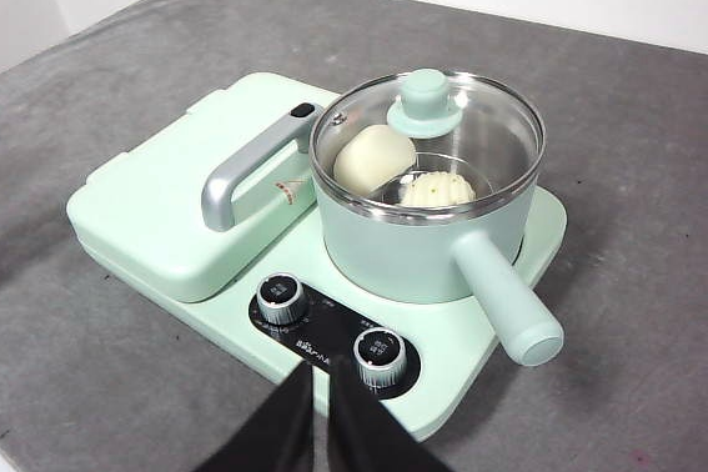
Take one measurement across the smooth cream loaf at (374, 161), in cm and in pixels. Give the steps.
Actual size ≈ 4.1 cm
Opposite edges: (354, 138), (390, 179)
Size in the image = sqrt((390 - 354)^2 + (179 - 138)^2) = 55 px
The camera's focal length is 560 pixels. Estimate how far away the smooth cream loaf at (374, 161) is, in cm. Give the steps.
Distance = focal length * actual size / size in the image = 560 * 4.1 / 55 = 41.7 cm
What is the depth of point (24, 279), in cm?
54.1
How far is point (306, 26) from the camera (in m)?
0.84
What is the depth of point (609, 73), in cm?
65.9
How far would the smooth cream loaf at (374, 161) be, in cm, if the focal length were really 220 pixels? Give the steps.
Distance = focal length * actual size / size in the image = 220 * 4.1 / 55 = 16.4 cm
